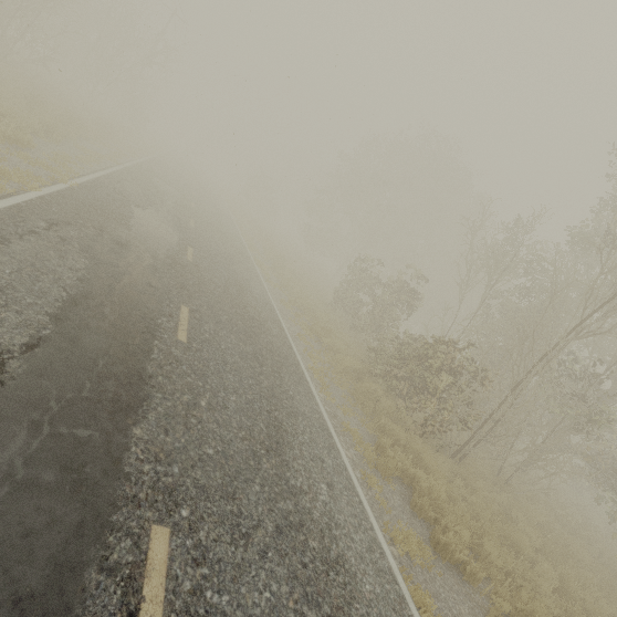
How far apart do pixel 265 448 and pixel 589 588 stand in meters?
10.1

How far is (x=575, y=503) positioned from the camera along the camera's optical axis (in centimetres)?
1895

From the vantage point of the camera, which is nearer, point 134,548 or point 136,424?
point 134,548

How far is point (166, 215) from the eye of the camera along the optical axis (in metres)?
13.8

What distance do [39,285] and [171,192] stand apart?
1531cm

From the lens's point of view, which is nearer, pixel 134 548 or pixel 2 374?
pixel 134 548

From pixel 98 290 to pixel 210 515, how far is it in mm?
4182

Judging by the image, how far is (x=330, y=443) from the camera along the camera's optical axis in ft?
23.1

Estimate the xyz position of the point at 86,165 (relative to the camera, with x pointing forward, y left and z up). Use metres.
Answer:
(13.34, 8.28, 5.39)

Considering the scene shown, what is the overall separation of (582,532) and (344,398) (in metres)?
12.7

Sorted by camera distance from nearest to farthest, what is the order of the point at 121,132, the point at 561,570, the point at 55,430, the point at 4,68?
the point at 55,430 < the point at 561,570 < the point at 4,68 < the point at 121,132

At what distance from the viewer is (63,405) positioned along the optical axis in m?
3.78

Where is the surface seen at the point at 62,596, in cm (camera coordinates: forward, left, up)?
(254, 164, -193)

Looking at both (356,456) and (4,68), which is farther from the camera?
(4,68)

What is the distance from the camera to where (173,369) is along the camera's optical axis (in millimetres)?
5510

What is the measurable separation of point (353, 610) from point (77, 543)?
297 cm

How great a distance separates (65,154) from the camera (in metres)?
12.0

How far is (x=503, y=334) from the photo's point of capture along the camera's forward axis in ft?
52.4

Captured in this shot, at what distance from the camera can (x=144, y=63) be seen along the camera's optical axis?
2818cm

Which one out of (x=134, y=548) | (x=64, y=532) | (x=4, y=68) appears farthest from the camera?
(x=4, y=68)

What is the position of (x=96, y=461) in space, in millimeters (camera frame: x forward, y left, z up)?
(3496, 1991, -1436)
